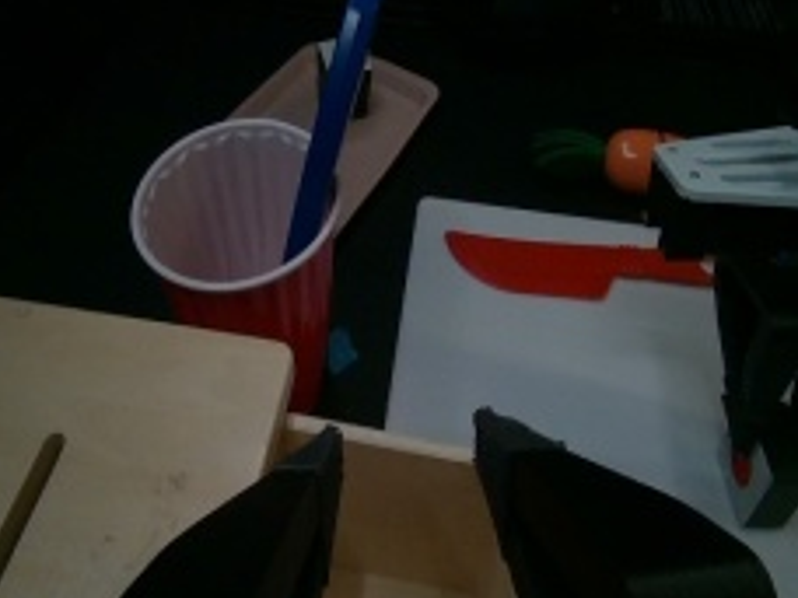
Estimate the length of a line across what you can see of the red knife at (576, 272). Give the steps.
Physical span ≈ 3.5 cm
Edge pixels: (574, 299), (578, 247)
Apparent span = sqrt((578 - 574)^2 + (299 - 247)^2) = 52 px
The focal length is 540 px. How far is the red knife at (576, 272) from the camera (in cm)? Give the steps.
Distance from the camera = focal length * physical span / apparent span = 540 * 3.5 / 52 = 36.3 cm
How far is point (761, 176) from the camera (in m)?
0.21
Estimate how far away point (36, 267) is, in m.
0.37
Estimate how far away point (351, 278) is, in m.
0.36
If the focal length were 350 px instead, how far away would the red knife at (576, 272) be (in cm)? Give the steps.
Distance from the camera = focal length * physical span / apparent span = 350 * 3.5 / 52 = 23.6 cm
